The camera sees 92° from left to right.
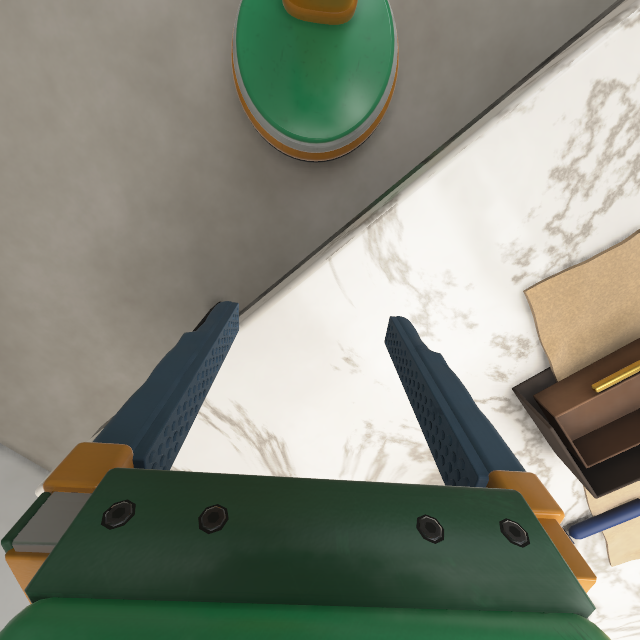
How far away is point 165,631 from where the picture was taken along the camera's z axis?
0.037 meters

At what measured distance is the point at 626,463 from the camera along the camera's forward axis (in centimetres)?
38.1

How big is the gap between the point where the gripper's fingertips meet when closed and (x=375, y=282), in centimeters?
18.0

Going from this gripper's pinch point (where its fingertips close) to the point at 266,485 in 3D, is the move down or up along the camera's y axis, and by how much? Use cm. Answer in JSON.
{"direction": "down", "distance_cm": 2.9}

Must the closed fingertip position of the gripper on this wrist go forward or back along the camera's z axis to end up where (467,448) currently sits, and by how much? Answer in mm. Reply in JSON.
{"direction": "back", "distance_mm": 83}

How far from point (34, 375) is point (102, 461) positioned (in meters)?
1.640

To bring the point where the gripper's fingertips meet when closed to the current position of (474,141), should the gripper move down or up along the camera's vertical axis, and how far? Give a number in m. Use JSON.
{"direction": "up", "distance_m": 0.164}

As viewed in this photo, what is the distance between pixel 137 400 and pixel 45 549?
0.128 ft

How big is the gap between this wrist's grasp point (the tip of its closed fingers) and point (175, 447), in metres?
0.095

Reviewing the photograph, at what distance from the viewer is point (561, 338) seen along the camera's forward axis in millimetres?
358

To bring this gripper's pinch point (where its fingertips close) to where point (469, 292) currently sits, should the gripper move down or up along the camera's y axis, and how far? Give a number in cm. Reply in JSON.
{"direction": "up", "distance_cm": 3.2}

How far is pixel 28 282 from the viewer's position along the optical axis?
3.561ft

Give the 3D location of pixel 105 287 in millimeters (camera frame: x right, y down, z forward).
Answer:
(-770, -117, 1097)

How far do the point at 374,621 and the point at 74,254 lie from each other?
1342 millimetres

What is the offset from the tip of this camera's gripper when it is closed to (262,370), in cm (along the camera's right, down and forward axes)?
(-6.8, 6.1, 20.8)

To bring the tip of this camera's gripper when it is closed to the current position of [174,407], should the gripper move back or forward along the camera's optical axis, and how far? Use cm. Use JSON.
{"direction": "back", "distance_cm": 8.0}

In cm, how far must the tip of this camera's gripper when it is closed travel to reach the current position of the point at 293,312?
17.9

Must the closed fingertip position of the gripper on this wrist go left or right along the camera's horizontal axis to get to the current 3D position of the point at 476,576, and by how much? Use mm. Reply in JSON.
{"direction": "right", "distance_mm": 27}

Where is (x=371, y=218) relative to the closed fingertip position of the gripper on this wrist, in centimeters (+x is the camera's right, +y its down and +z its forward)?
(5.5, -10.4, 14.0)

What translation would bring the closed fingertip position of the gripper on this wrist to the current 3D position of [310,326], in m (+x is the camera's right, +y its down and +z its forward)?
(-0.008, 0.006, 0.184)
